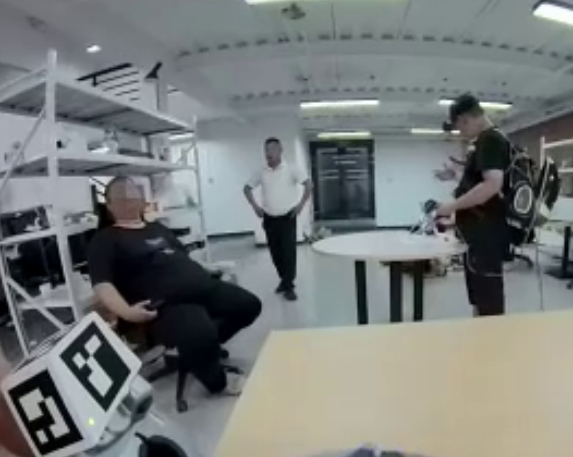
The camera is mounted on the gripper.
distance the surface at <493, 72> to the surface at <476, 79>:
0.35 metres
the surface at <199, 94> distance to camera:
5.09 metres
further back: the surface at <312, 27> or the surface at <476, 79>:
the surface at <476, 79>
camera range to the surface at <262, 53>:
4.09 metres
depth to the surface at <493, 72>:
4.23 metres
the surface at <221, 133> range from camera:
6.16 metres
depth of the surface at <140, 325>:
1.75 metres
